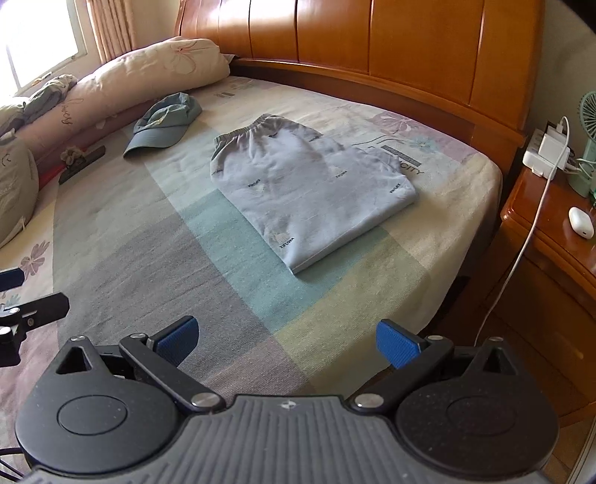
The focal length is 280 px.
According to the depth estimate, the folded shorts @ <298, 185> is 36.1cm from the camera.
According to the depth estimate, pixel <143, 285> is 29.8cm from the camera.
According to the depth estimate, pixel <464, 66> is 34.8cm from the camera.
